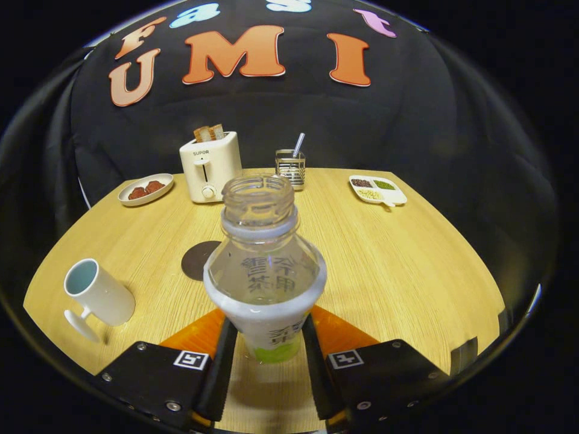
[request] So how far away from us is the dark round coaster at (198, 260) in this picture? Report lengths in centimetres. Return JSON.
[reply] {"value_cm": 26.8}
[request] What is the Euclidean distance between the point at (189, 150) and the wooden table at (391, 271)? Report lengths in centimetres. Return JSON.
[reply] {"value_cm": 46.4}
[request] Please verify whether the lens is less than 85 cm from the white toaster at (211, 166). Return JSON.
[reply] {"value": true}
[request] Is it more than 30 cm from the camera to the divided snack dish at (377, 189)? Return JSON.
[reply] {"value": true}
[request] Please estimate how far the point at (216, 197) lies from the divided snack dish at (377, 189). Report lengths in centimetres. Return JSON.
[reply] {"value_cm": 40.8}
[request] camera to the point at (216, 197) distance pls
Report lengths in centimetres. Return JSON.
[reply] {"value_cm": 44.2}
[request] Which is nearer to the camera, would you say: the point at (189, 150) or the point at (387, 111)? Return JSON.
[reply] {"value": "point at (189, 150)"}
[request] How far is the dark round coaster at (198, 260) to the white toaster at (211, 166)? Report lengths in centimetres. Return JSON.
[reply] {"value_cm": 24.4}
